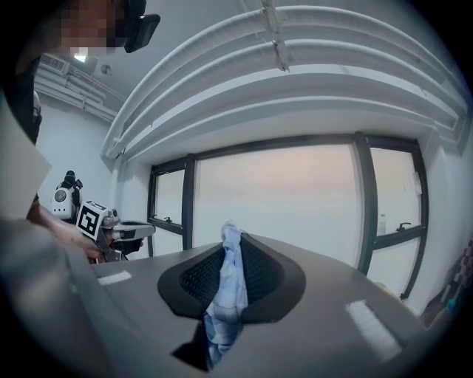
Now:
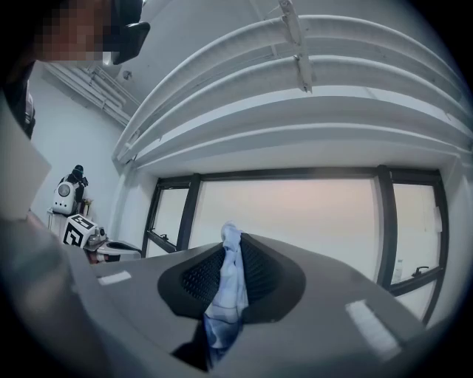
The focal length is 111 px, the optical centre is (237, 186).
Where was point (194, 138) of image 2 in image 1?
[185, 120]
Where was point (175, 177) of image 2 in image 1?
[169, 161]
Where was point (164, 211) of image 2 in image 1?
[163, 196]
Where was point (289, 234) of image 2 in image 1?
[280, 195]
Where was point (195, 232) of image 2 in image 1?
[197, 210]
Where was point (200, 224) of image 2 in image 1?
[200, 200]
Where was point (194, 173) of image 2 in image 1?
[188, 154]
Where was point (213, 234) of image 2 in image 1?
[214, 209]
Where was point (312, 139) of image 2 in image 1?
[292, 110]
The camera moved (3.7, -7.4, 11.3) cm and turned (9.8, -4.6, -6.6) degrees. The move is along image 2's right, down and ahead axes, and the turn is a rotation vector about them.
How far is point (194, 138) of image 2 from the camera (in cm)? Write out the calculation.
Match in image 1: (185, 120)
Lens distortion: too large to triangulate
Estimated depth ≈ 94.3 cm
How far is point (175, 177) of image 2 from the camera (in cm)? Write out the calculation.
Match in image 1: (169, 161)
Lens distortion: too large to triangulate
Estimated depth ≈ 138.4 cm
